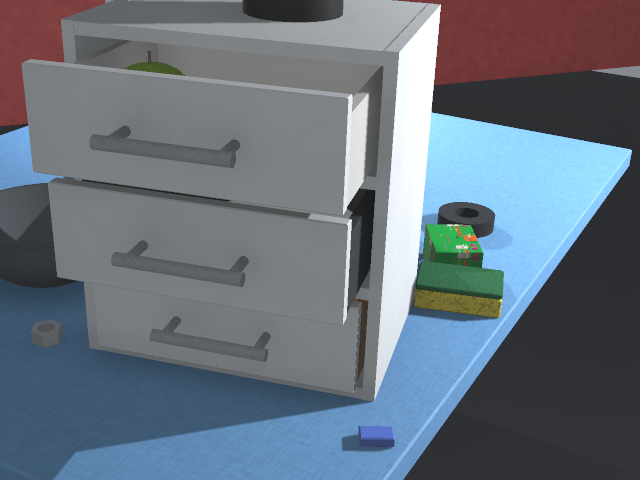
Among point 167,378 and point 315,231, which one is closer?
point 315,231

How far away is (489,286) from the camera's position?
0.941 m

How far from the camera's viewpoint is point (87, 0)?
388.4 cm

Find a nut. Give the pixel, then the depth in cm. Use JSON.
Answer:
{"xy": [46, 333], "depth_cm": 85.5}

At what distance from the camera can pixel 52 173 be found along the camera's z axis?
686 millimetres

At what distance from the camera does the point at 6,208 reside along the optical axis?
3.370 feet

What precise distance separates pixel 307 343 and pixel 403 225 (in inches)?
5.48

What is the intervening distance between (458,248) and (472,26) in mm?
3978

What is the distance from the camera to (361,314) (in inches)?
30.61

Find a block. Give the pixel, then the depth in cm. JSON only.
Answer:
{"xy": [376, 436], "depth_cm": 73.7}

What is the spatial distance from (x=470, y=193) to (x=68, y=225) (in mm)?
671

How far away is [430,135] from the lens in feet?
4.845

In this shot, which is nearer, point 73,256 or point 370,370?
point 73,256

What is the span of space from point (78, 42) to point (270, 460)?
0.374 m

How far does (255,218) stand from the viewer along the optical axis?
0.675 metres

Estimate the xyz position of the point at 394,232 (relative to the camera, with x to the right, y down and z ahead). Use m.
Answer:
(0.064, -0.006, 0.769)

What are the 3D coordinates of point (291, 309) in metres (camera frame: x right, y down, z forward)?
(-0.022, 0.054, 0.699)

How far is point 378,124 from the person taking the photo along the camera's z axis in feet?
2.384

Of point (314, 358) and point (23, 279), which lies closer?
point (314, 358)
